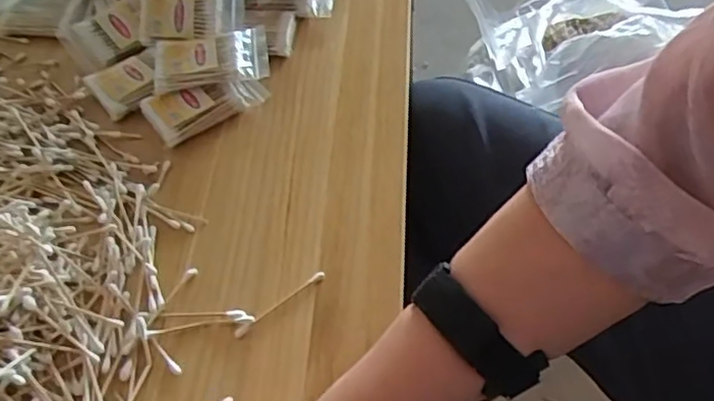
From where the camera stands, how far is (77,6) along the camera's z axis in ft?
2.08

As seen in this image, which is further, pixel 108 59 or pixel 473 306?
pixel 108 59

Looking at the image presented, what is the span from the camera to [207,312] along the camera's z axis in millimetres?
451

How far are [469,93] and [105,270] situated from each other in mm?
329

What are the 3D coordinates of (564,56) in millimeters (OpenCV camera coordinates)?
(234, -162, 753)

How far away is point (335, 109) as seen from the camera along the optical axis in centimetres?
56.2

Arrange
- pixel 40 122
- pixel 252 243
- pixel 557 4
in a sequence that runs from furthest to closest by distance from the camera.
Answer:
1. pixel 557 4
2. pixel 40 122
3. pixel 252 243

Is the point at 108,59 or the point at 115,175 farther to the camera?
the point at 108,59

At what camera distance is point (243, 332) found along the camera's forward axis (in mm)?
442

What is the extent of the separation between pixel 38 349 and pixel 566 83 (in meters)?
0.59

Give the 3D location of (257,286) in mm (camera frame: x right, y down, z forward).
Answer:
(-69, 60, 465)

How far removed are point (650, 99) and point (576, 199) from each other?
53mm

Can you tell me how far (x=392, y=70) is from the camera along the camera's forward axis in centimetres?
60.1

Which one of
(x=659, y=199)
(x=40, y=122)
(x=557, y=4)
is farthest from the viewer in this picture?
(x=557, y=4)

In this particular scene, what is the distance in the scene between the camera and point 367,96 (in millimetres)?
578

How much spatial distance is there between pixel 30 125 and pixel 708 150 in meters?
0.50

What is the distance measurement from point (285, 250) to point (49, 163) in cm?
19.9

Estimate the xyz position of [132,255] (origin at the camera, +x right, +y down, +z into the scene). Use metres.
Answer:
(-0.157, 0.039, 0.469)

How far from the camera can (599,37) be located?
733mm

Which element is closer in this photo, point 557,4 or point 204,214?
point 204,214

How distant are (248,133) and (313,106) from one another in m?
0.06

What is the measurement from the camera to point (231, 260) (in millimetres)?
483

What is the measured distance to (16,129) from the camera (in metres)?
0.55
